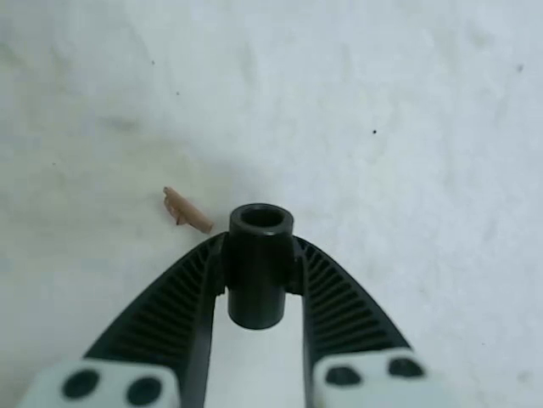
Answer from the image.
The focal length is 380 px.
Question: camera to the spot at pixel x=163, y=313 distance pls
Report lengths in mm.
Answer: Somewhere near 93 mm.

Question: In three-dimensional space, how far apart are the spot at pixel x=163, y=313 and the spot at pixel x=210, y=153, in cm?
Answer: Approximately 6.2 cm.

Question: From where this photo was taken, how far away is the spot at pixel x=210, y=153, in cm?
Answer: The depth is 13.6 cm.

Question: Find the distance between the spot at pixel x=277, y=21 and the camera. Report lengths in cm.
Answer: Close to 12.7 cm.

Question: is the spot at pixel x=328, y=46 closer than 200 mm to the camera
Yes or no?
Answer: Yes

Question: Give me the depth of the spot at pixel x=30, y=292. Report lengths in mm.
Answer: It's about 146 mm away.

